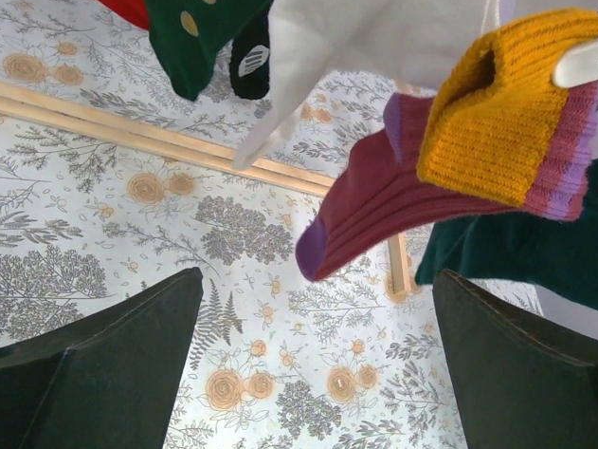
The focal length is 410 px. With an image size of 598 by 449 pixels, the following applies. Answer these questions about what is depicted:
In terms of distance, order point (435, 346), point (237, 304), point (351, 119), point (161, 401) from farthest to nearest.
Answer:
point (351, 119) → point (435, 346) → point (237, 304) → point (161, 401)

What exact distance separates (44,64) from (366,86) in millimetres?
509

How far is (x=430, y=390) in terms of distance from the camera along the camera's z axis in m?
0.55

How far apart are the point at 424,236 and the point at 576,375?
0.63m

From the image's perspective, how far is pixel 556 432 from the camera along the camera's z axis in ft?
0.23

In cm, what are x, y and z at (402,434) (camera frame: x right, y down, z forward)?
(13.1, 26.5, 50.2)

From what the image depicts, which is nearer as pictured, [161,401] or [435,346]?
[161,401]

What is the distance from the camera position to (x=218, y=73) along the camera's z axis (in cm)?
59.6

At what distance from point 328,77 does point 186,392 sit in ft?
1.80

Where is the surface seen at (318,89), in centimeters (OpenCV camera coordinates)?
(3.5, -22.8, 69.1)

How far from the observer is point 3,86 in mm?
439

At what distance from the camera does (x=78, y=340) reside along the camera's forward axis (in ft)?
0.28

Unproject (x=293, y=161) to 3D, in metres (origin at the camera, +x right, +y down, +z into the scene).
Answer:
(-0.007, -0.091, 0.597)

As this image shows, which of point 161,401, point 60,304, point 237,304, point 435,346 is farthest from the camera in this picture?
point 435,346

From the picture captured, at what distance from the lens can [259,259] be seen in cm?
50.7

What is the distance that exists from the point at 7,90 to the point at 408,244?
21.62 inches

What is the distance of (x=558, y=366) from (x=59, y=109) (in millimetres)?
521

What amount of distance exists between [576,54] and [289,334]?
1.390 ft

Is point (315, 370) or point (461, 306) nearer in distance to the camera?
point (461, 306)

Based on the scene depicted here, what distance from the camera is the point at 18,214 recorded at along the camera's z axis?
15.85 inches

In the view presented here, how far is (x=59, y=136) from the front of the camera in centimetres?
45.1

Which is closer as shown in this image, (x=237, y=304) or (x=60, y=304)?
(x=60, y=304)

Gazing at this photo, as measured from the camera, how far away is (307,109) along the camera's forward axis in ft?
2.15
